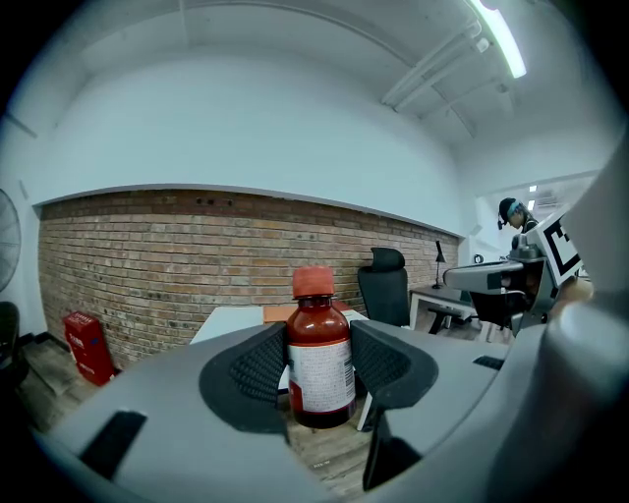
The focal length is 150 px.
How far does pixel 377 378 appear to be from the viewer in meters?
0.061

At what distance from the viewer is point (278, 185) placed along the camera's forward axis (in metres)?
0.746

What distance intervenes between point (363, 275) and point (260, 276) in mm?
628

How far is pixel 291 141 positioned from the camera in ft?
2.516

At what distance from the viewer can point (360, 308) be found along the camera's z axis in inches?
42.59

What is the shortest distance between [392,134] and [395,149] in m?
0.188

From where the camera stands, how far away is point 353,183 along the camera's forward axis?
91.4 cm

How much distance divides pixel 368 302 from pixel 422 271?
97.5 cm

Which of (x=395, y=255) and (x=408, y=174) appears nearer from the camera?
(x=395, y=255)

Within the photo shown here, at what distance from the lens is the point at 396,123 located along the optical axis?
112.1cm

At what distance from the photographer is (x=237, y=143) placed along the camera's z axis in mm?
660

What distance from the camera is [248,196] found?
32.16 inches

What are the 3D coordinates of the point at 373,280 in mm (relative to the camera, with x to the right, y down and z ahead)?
(385, 197, 932)

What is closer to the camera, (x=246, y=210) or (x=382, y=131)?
(x=246, y=210)

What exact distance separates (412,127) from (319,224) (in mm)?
1668

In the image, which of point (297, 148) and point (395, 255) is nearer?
point (297, 148)

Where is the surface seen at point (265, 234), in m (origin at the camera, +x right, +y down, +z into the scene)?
(-0.296, -0.097, 0.855)

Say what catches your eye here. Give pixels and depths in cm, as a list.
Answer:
- bottle (319, 364): 7.6 cm
